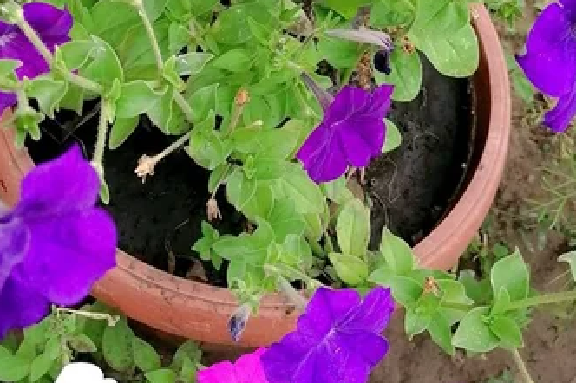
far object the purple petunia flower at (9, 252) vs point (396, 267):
Point (396, 267).
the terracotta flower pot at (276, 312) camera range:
94.3 cm.
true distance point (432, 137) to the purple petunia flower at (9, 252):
46.6 cm.
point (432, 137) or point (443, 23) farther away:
Point (432, 137).
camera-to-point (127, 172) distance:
101.6 cm.
